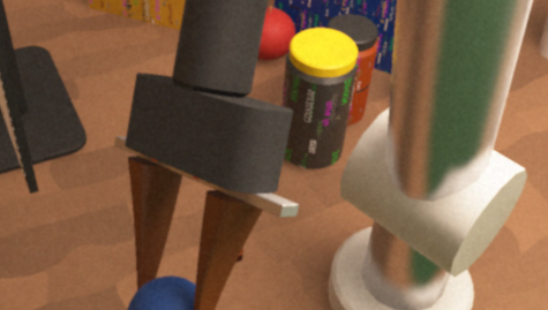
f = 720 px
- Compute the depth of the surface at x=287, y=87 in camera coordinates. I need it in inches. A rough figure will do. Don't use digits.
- thirty-one inches
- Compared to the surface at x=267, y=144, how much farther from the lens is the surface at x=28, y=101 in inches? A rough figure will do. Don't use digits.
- twenty-two inches
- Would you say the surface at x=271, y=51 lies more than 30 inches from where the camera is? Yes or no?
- yes
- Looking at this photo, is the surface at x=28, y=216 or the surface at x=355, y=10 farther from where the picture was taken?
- the surface at x=355, y=10
